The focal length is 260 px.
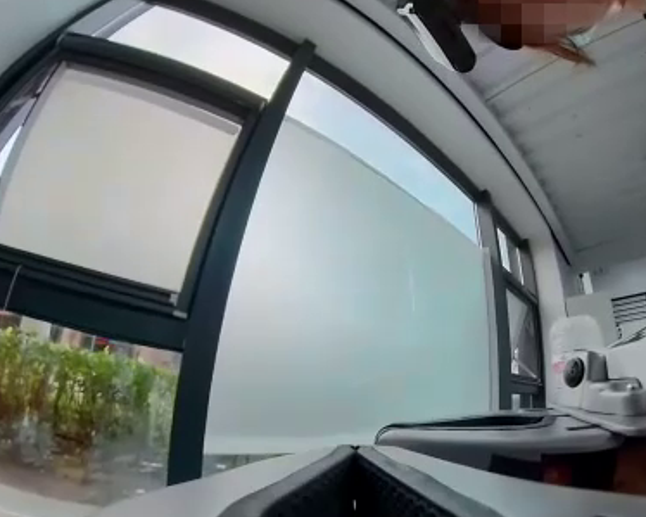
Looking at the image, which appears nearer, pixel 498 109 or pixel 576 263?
pixel 498 109

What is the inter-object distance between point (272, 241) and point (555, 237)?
10.301ft

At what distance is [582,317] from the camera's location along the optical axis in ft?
2.823

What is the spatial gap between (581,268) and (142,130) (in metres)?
4.549

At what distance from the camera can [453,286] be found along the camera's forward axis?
1.402 metres

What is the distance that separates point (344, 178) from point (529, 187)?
194.1cm

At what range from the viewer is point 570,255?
250.2cm

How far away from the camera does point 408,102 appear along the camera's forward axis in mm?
1587

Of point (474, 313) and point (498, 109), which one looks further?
point (498, 109)

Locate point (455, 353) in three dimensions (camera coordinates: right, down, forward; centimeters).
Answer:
(71.6, 49.7, 122.3)

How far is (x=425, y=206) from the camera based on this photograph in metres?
1.501

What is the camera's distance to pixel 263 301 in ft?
2.661

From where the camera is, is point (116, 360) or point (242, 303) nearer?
point (116, 360)

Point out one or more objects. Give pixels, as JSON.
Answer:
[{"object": "big dark-framed window", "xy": [228, 223]}]

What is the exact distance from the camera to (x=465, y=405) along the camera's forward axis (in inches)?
44.88

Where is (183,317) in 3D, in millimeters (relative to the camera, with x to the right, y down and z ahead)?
(-346, 133, 599)

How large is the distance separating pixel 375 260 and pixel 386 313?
241 millimetres

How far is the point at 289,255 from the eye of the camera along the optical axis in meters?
0.918
